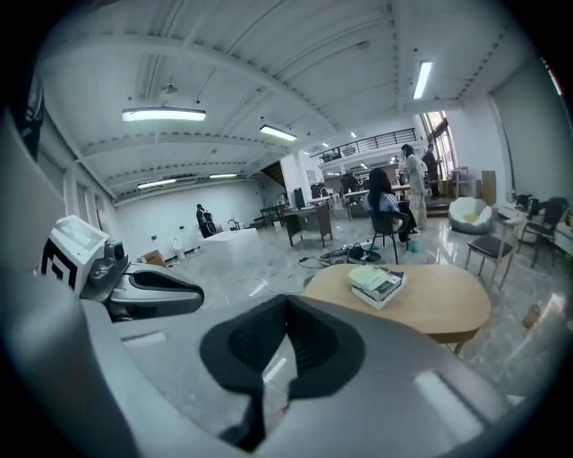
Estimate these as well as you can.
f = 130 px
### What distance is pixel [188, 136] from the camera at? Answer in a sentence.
It's roughly 2.14 m from the lens.

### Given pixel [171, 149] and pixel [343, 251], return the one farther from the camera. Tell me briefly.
Pixel [171, 149], by depth.

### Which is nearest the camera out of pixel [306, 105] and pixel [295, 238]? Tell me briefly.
Pixel [306, 105].

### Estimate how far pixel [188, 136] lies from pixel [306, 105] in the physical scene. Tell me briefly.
Close to 2.52 m.

